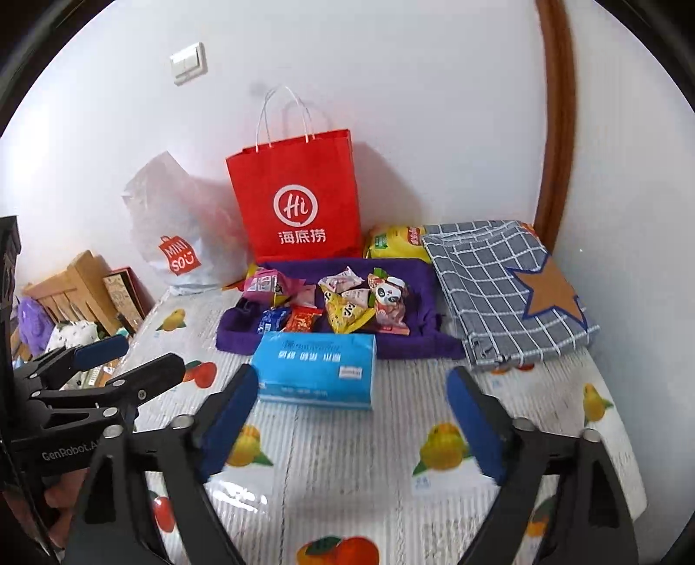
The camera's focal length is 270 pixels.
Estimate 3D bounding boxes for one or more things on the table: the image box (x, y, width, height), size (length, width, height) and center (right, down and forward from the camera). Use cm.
1. blue box: [251, 332, 125, 77], [14.7, 8.1, 6.1], [-4.1, 11.7, 32.3] cm

